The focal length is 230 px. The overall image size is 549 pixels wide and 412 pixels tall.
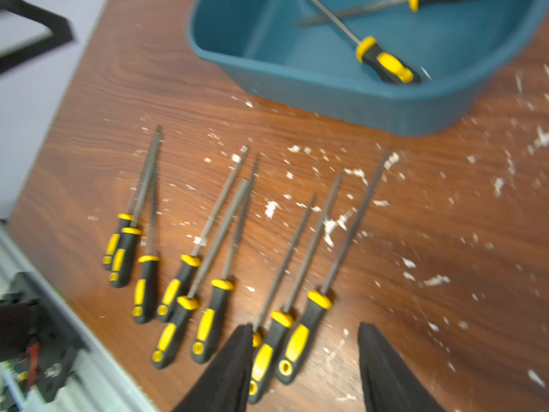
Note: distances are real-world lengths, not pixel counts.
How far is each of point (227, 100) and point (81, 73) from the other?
1.387 ft

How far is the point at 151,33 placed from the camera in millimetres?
401

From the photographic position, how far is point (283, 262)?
0.19 meters

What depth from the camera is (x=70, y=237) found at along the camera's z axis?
363 millimetres

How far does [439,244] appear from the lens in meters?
0.15

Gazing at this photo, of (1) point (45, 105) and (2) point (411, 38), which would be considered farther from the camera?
(1) point (45, 105)

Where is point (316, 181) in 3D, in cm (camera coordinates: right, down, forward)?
(3.7, -2.0, 19.7)

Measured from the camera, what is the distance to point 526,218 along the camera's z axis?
0.418 feet

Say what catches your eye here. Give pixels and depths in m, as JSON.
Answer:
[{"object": "teal storage box", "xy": [330, 96], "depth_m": 0.151}]

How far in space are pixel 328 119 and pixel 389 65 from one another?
0.06 m

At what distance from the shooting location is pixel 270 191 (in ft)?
0.71

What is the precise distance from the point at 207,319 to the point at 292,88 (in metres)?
0.18

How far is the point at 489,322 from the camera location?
0.13 metres

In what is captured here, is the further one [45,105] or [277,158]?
[45,105]

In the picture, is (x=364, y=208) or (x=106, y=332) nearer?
(x=364, y=208)

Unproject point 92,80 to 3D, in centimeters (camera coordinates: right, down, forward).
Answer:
(-34.2, -22.1, 46.4)

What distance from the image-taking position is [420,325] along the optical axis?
0.463 feet

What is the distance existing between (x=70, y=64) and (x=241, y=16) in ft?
1.60
